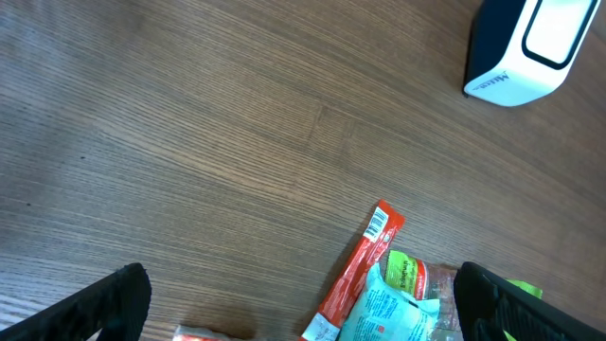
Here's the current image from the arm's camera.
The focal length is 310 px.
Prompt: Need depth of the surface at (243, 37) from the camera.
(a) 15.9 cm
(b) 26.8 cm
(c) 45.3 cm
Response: b

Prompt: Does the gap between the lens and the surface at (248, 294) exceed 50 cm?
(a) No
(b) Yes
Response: a

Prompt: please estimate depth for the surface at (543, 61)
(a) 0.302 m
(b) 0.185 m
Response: a

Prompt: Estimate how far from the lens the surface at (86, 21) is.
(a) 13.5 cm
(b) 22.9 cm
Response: b

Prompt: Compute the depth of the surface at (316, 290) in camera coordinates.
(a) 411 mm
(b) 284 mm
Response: b

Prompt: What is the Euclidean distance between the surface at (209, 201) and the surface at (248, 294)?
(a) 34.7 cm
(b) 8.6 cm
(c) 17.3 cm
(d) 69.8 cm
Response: b

